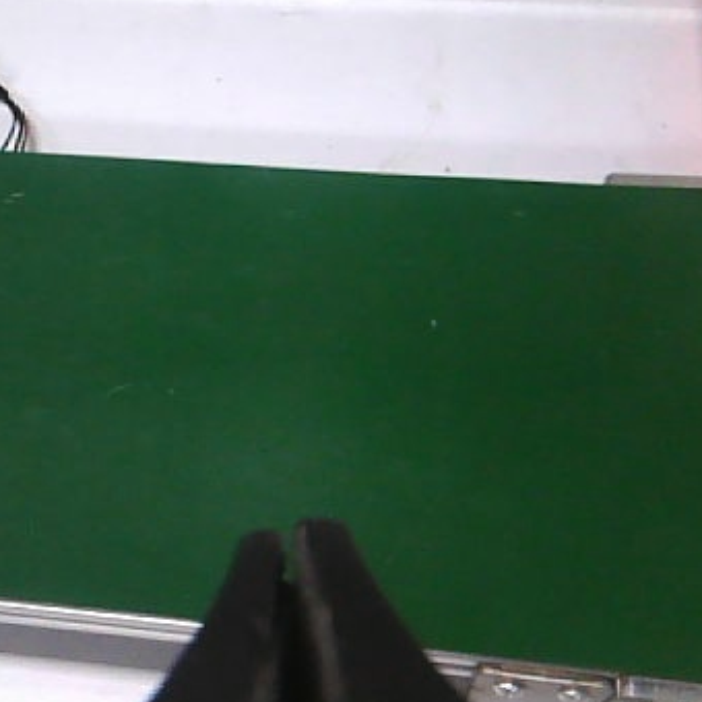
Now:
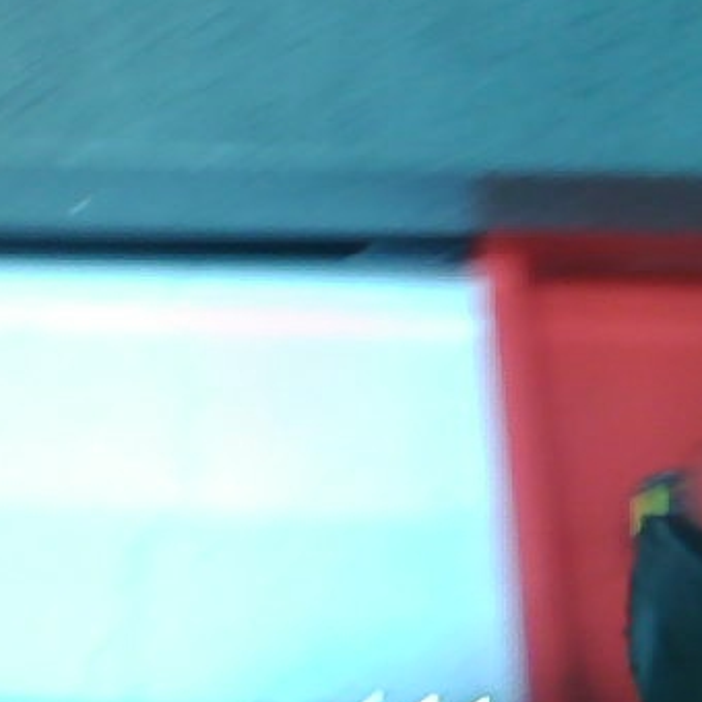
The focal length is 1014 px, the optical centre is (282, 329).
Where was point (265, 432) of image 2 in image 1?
[505, 85]
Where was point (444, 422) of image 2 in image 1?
[666, 79]
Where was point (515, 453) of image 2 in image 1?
out of view
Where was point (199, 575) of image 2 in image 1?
hidden
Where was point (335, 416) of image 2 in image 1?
[567, 74]
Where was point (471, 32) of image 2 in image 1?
out of view
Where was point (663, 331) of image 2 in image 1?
out of view
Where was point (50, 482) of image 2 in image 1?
[318, 116]
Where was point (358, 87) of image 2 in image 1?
out of view
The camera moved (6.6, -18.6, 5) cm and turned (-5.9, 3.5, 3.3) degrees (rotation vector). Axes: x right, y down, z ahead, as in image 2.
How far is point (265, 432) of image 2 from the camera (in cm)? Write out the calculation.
Same point in image 1: (505, 85)
Lens distortion: small
Without the rotation = (505, 85) rotated by (5.9, -3.5, -3.3) degrees = (429, -36)
Shift in y = -36 - 432 = -468 px
Pixels from centre = -36 - 329 = -365 px
Depth = (focal length · move down - pixels from centre · move ahead) / shift = (1014 · (-18.6) - (-365) · 5) / (-468) = (-18860.4 - (-1825)) / (-468) = -17035.4 / (-468) = 36.4 cm
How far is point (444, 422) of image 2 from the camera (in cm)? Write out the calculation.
Same point in image 1: (666, 79)
Lens distortion: small
Without the rotation = (666, 79) rotated by (5.9, -3.5, -3.3) degrees = (590, -49)
Shift in y = -49 - 422 = -471 px
Pixels from centre = -49 - 329 = -378 px
Depth = (focal length · move down - pixels from centre · move ahead) / shift = (1014 · (-18.6) - (-378) · 5) / (-471) = (-18860.4 - (-1890)) / (-471) = -16970.4 / (-471) = 36.0 cm
